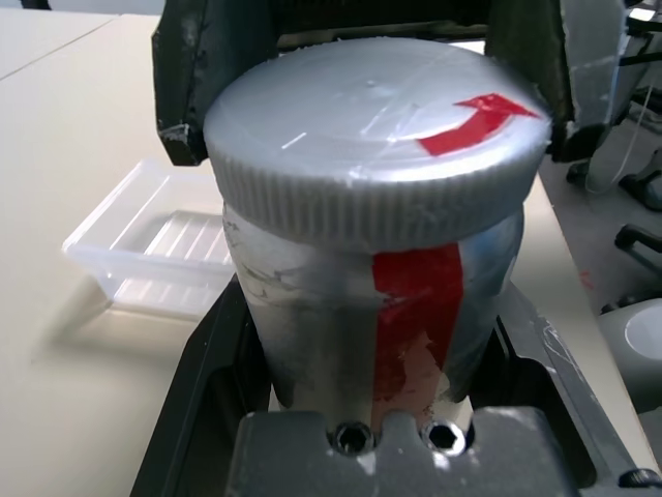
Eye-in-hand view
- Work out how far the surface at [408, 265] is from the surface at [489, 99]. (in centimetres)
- 2.8 cm
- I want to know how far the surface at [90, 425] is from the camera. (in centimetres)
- 18.0 cm
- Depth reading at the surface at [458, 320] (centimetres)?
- 6.7 cm
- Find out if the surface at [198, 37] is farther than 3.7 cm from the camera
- Yep
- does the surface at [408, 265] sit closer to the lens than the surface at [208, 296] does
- Yep
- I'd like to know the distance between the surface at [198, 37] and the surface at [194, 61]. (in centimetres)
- 0.5 cm
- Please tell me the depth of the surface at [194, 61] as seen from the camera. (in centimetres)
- 6.7 cm
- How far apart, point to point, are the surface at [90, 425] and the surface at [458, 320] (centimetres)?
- 18.5 cm
